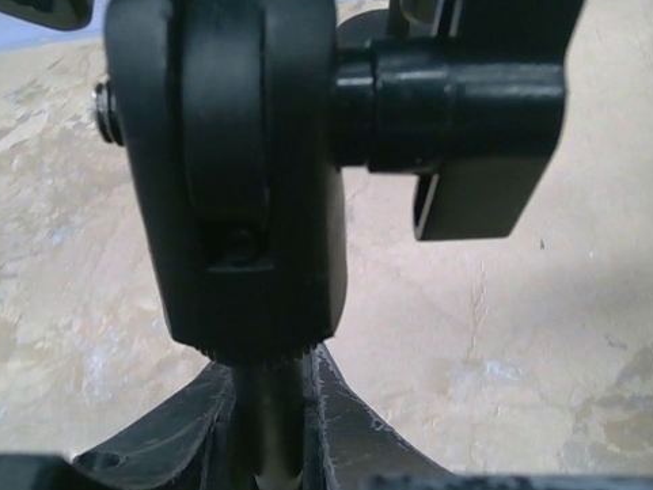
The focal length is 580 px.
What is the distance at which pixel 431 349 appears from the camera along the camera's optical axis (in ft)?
1.073

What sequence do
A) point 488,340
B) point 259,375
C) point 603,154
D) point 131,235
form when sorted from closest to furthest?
point 259,375 → point 488,340 → point 131,235 → point 603,154

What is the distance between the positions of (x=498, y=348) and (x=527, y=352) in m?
0.016

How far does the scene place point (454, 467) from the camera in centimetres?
29.0

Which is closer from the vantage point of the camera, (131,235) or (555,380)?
(555,380)

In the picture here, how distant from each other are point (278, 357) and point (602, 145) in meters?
0.402

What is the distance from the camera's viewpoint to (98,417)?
30.2cm

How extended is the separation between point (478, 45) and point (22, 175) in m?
0.407

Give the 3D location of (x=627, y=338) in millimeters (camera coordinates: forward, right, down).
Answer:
(332, 170, 53)

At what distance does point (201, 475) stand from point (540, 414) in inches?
10.89

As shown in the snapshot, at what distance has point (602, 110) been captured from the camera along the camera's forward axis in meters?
0.437

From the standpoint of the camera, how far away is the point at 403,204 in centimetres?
38.6

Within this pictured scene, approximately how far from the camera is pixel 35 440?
11.62 inches

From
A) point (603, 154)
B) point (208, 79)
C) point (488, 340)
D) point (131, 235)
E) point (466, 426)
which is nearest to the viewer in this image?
point (208, 79)

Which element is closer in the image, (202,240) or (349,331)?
(202,240)

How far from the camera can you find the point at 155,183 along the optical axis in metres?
0.061

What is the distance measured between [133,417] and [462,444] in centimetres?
17.1

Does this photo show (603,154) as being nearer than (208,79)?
No

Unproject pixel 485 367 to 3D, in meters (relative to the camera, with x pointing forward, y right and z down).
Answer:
(0.321, 0.087, 0.067)

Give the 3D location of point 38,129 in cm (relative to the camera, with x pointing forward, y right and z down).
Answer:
(42.5, -21.3, -8.5)

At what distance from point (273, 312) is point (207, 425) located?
0.99 inches

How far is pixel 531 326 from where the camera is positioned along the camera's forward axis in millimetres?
335

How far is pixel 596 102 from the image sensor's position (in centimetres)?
44.3
